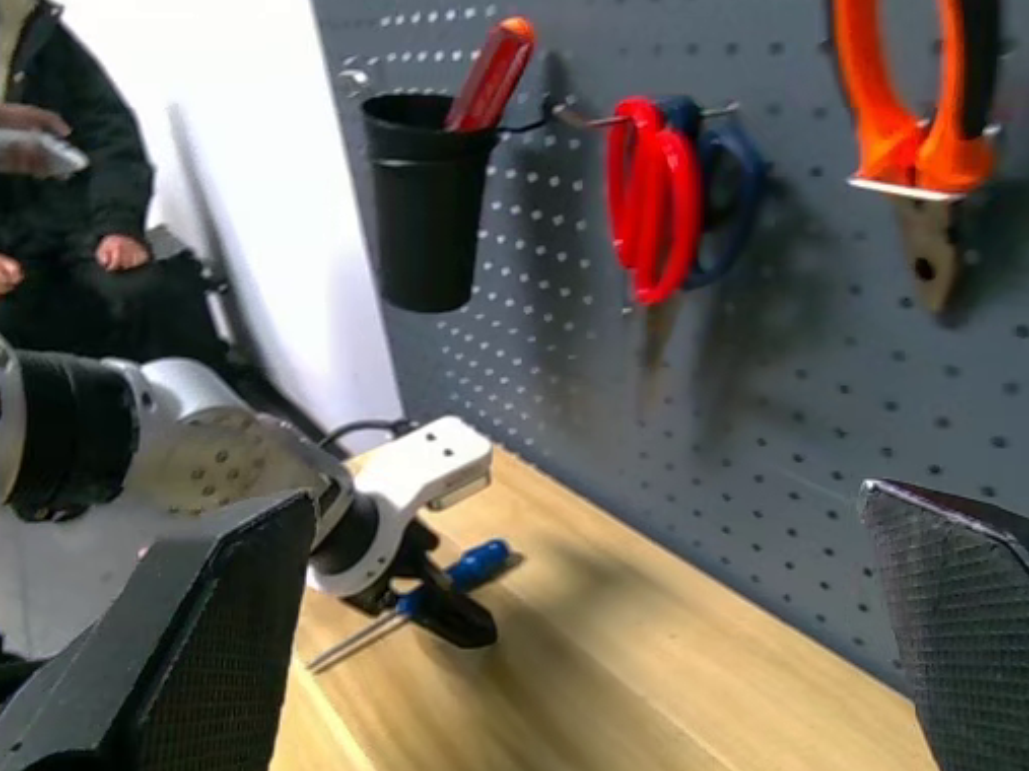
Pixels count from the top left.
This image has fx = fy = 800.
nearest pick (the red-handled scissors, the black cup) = the red-handled scissors
